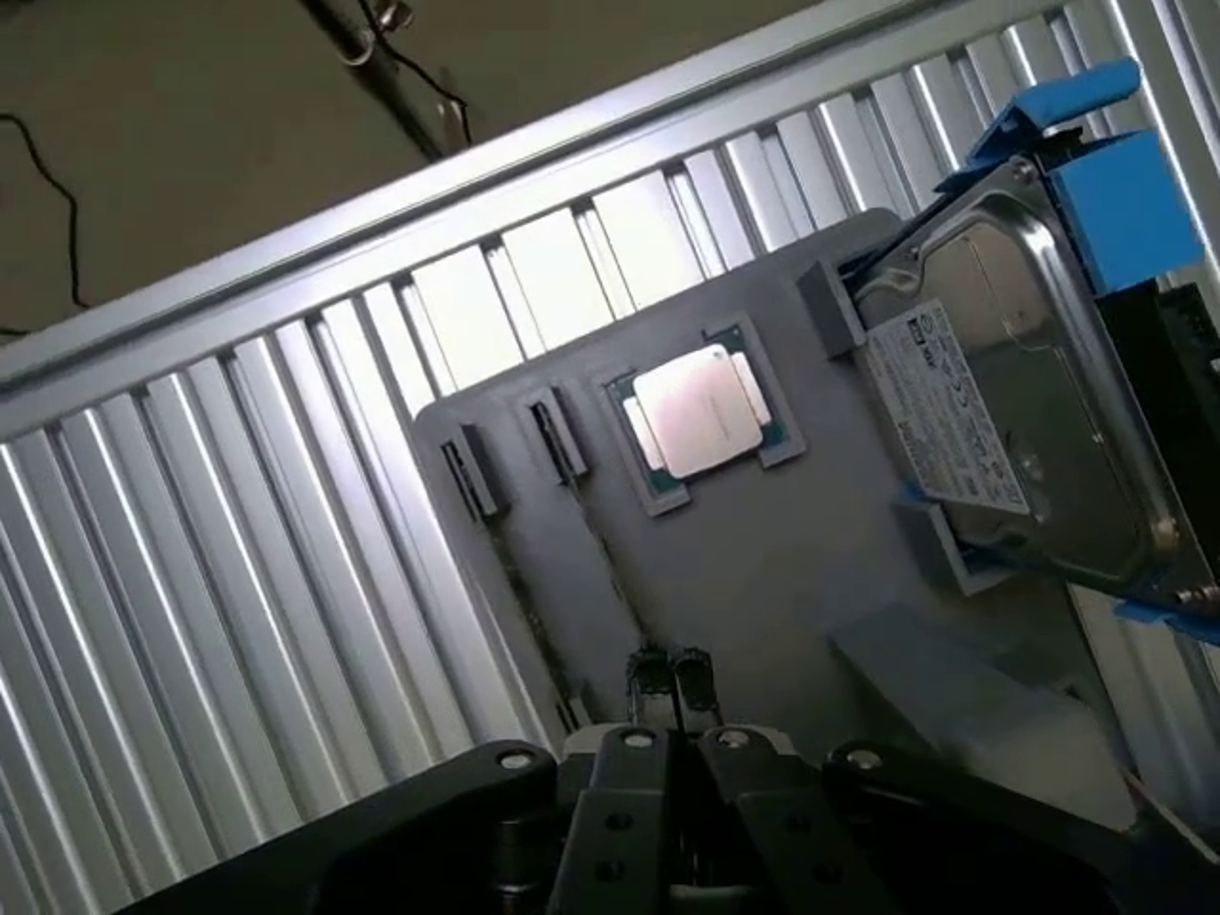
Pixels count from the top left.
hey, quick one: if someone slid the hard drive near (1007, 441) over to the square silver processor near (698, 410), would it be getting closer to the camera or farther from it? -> Farther.
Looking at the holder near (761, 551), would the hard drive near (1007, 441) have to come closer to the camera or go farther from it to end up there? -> Farther.
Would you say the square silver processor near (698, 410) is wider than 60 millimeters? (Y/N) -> N.
